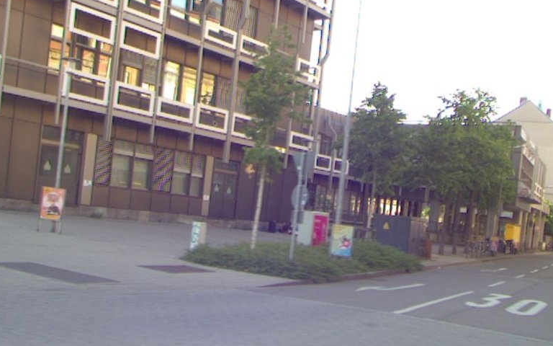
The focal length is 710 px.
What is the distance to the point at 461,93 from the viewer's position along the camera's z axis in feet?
126

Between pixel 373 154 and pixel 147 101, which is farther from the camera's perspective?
pixel 147 101

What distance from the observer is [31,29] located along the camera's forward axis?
28.5 meters

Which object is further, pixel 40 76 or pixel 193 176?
pixel 193 176

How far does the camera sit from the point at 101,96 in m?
31.2

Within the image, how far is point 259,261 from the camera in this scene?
1672cm

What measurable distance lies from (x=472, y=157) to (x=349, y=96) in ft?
64.3

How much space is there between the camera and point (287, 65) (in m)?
18.0

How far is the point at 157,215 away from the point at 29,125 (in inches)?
307

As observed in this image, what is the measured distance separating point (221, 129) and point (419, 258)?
14923 millimetres

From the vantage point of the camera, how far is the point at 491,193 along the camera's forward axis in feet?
153

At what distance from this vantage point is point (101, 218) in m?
31.3

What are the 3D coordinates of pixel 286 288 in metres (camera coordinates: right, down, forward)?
(0.21, 2.32, 14.64)

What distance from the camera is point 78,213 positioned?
30614mm

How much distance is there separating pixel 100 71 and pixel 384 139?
13.4 m

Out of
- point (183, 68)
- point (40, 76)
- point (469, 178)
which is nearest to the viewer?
point (40, 76)

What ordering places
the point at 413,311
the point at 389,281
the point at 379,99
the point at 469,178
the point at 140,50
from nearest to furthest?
the point at 413,311, the point at 389,281, the point at 379,99, the point at 140,50, the point at 469,178

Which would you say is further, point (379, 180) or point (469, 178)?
point (469, 178)

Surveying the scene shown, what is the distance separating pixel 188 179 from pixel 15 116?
998cm

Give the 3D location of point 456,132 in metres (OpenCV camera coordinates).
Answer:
(9.75, -2.08, 38.47)

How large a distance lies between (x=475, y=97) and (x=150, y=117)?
22.5m

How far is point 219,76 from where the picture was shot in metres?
37.0

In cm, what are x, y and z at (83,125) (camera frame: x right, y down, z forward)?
(-823, -192, 3068)
